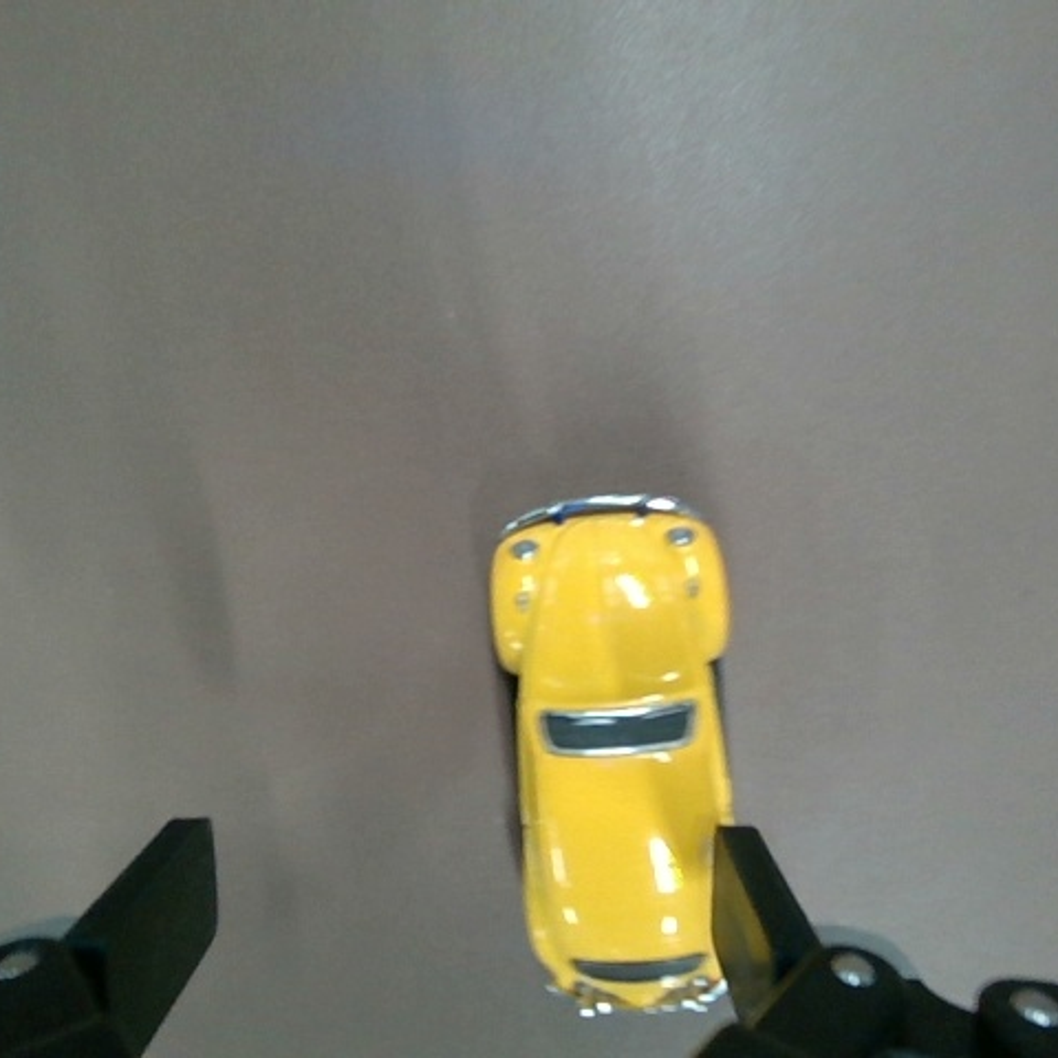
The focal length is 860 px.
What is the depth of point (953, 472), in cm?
17.8
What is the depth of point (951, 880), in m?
0.188
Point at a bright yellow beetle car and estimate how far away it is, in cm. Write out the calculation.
Location: (607, 583)
Edge pixels: (518, 760), (724, 748)
Apparent size = √((724 - 518)² + (760 - 748)²) = 206 px
Actual size ≈ 3.9 cm
Depth = focal length × actual size / apparent size = 860 × 3.9 / 206 = 16.3 cm
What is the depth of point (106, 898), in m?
0.121
